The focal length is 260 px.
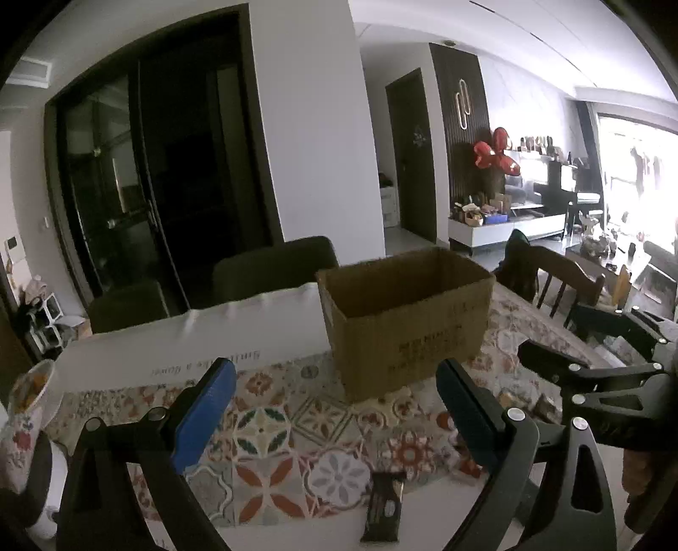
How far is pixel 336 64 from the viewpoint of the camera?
3.400 feet

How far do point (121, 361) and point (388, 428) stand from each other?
65.1 centimetres

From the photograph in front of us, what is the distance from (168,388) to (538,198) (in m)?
4.001

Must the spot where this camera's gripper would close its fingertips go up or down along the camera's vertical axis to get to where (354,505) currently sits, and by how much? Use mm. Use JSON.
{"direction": "down", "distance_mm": 206}

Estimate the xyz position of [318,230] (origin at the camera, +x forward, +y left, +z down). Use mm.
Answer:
(1444, 95, -326)

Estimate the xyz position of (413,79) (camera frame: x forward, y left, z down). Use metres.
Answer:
(2.149, -0.876, -2.353)

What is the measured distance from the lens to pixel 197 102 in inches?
42.01

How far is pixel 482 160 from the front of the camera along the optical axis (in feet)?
6.954

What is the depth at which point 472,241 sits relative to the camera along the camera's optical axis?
2163mm

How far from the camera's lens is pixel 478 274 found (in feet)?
1.168

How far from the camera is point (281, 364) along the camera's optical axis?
45.0 cm

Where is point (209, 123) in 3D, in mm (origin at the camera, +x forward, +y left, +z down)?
(1152, 728, -952)

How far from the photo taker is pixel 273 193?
50.65 inches

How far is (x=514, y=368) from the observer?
34.1 cm

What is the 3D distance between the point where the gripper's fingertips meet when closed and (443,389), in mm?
57

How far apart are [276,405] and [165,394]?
23.6 centimetres

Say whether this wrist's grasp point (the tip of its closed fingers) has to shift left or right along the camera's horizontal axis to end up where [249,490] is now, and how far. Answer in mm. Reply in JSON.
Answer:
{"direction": "left", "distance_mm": 106}

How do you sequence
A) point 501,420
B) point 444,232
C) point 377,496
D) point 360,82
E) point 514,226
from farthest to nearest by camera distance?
point 444,232 → point 514,226 → point 360,82 → point 377,496 → point 501,420

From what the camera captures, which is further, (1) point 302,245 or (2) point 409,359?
(1) point 302,245

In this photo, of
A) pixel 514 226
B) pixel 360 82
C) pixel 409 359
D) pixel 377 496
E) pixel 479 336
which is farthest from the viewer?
pixel 514 226

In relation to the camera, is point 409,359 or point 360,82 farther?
point 360,82

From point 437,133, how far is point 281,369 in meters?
2.705

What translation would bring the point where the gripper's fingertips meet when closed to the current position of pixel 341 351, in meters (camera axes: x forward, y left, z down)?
(0.195, -0.008, 0.046)

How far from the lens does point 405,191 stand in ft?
10.662

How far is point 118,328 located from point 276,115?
3.954ft

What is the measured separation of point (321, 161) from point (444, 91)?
177.9 centimetres

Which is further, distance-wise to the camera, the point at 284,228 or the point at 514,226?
the point at 514,226
